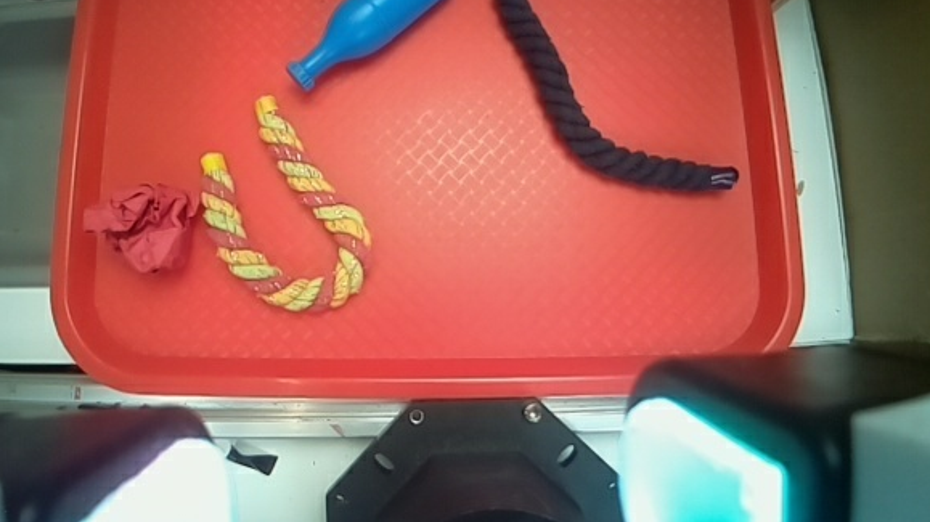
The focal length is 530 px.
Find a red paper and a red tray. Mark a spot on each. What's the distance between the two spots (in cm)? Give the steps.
Red paper: pixel (143, 220), depth ≈ 27.0 cm
Red tray: pixel (529, 273), depth ≈ 30.3 cm
Gap across the image ≈ 20.7 cm
Depth gap = 30.3 - 27.0 = 3.3 cm
Distance = √(gap across the image² + depth gap²) = √(20.7² + 3.3²) = 21.0 cm
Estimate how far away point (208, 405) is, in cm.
29.4
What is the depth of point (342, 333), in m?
0.299
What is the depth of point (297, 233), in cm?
30.5
